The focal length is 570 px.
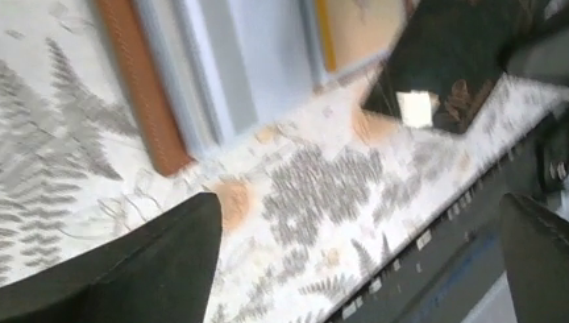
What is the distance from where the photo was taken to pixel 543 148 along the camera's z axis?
45.3 centimetres

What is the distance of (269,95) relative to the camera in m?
0.253

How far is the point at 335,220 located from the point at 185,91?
5.44 inches

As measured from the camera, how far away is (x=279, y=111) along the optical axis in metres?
0.260

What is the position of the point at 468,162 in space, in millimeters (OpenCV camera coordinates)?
(134, 1, 400)

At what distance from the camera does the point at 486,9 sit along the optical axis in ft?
0.679

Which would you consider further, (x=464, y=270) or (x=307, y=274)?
(x=464, y=270)

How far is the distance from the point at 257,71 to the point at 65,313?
177mm

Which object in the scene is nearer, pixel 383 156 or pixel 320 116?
pixel 320 116

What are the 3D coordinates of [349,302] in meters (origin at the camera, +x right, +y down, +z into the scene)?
(0.043, 0.090, 0.366)

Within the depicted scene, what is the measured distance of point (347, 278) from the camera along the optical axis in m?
0.355

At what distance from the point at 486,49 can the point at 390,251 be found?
190 millimetres

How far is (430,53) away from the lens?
0.702ft

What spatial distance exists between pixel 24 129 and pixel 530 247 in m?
0.176

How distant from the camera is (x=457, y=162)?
0.392 meters

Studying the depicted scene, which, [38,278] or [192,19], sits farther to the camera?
[192,19]

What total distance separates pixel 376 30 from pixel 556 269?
0.678ft

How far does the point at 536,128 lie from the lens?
449 mm

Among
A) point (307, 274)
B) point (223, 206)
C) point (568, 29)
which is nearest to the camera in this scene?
point (568, 29)

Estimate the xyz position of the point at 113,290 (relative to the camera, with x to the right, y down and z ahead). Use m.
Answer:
(-0.025, 0.019, 0.091)

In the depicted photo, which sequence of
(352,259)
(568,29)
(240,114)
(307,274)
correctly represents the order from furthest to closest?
(352,259), (307,274), (240,114), (568,29)

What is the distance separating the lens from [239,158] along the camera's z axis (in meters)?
0.275
